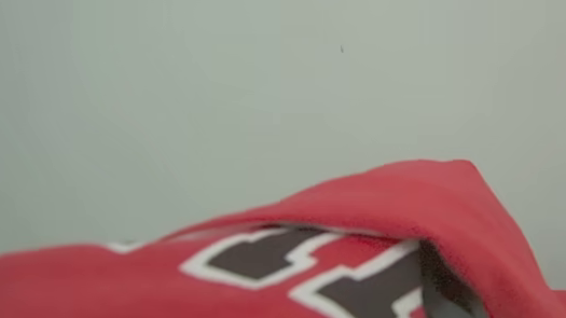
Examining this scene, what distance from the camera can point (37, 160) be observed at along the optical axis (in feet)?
2.42

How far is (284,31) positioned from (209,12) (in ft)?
0.28

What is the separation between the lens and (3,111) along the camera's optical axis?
0.73 m

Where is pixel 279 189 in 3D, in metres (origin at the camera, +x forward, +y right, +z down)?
(0.693, -0.005, 0.039)

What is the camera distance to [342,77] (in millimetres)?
645

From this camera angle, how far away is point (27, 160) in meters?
0.74

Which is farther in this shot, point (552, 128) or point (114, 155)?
point (114, 155)

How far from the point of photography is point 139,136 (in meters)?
0.71

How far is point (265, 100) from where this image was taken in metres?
0.67

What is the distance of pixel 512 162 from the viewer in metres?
0.63

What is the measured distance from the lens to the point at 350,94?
64.8 centimetres

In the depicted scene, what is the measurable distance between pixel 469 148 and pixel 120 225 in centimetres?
45.9

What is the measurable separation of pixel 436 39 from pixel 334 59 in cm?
12.3

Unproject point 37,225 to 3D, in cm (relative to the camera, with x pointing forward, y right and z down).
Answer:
(76.2, -31.0, 8.9)

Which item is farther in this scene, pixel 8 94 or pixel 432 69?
pixel 8 94

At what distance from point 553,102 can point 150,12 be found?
0.49 m

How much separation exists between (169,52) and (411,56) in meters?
0.28

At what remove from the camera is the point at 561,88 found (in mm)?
596

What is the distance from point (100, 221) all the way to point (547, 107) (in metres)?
0.59

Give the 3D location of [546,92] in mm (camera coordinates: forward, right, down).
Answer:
(600, 316, -85)
